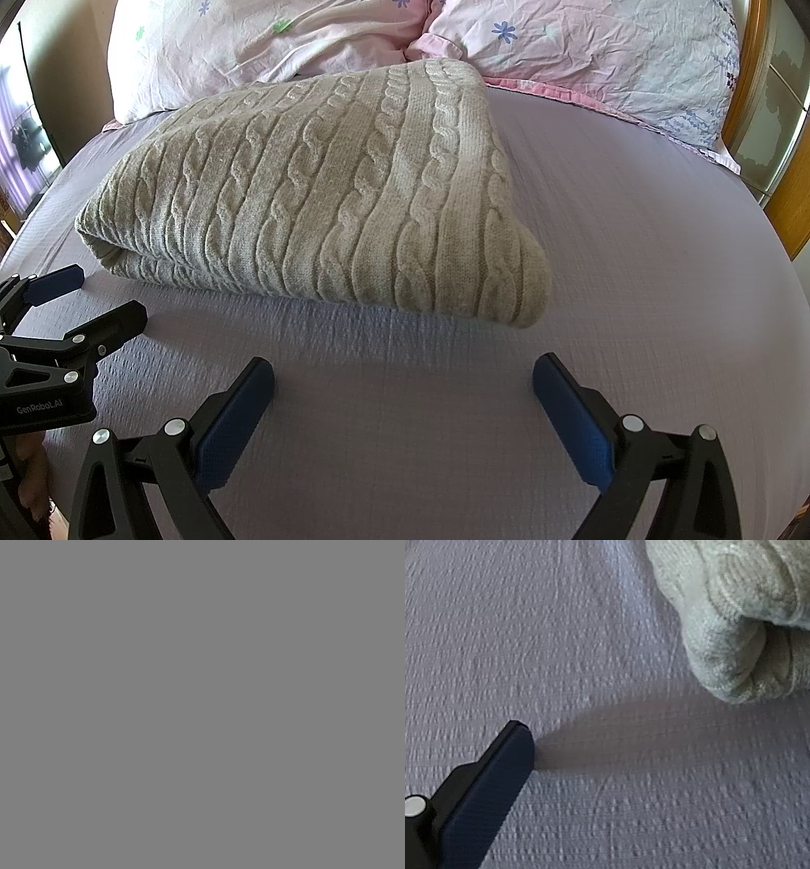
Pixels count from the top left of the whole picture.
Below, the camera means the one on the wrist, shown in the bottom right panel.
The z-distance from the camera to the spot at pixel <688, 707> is 11.7 cm.
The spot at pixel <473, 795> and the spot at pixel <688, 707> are 6.9 cm apart.
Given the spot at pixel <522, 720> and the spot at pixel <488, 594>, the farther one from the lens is the spot at pixel <488, 594>.
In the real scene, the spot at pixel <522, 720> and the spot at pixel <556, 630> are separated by 3.7 cm, point to point.
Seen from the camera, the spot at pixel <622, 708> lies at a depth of 12.2 cm.
